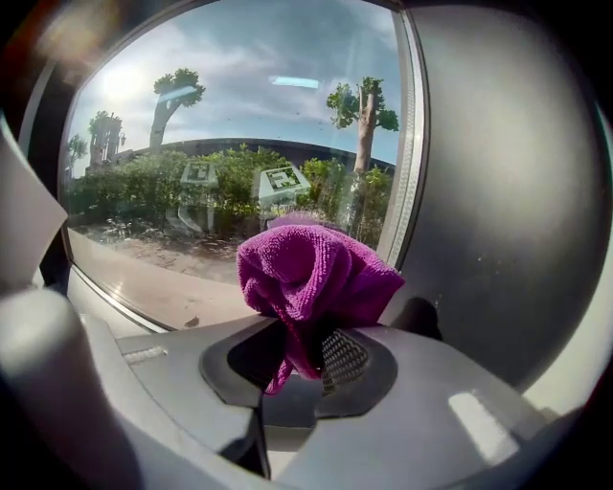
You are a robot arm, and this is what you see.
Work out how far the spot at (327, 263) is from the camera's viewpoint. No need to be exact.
7 centimeters
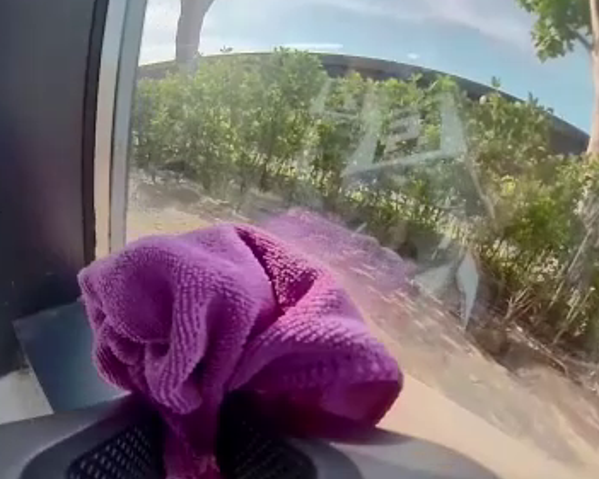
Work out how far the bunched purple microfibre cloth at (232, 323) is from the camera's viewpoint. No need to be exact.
7 centimeters
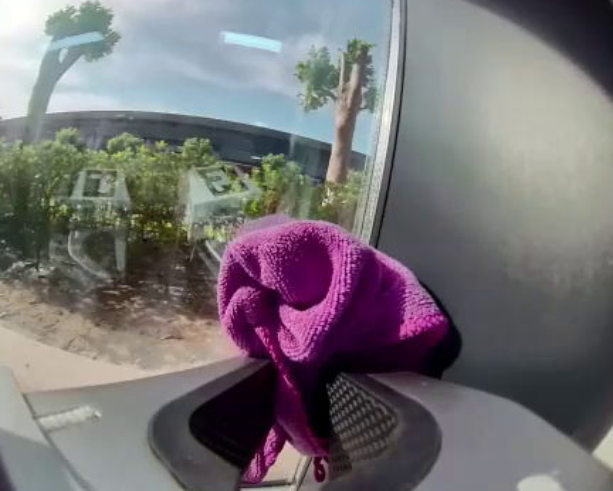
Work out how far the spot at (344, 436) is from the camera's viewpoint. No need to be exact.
8 centimeters
